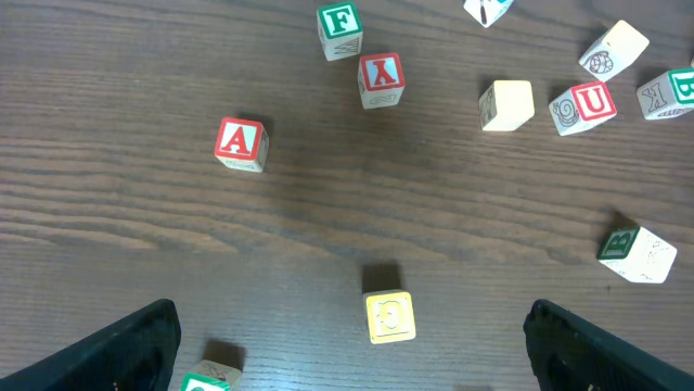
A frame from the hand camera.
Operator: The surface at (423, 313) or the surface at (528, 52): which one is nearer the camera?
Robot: The surface at (423, 313)
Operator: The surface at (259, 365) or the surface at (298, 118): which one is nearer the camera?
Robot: The surface at (259, 365)
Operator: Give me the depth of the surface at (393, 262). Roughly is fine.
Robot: About 27 centimetres
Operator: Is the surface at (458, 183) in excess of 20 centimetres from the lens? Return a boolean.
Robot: True
